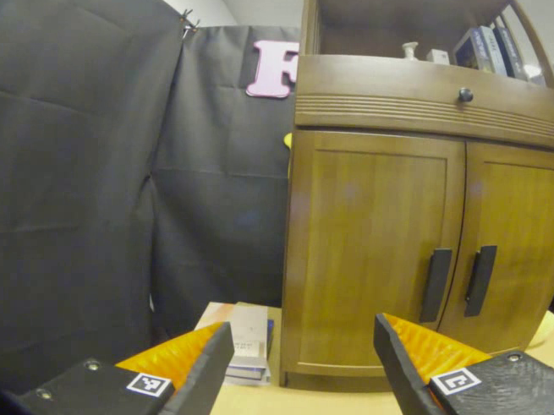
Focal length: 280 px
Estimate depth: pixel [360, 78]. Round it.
15 in

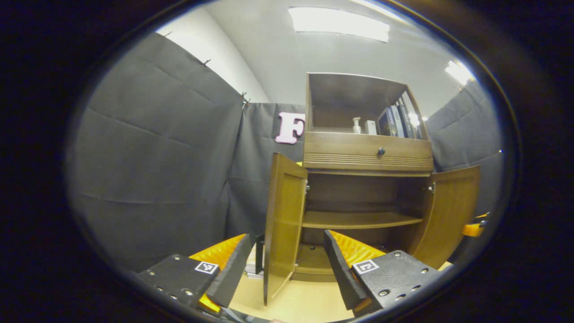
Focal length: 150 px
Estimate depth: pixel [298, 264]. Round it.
18 in

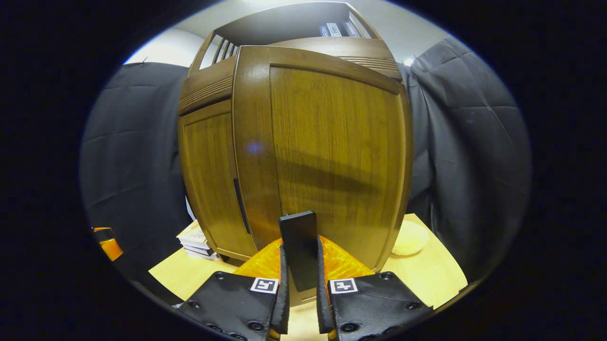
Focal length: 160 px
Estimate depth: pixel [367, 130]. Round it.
7 in

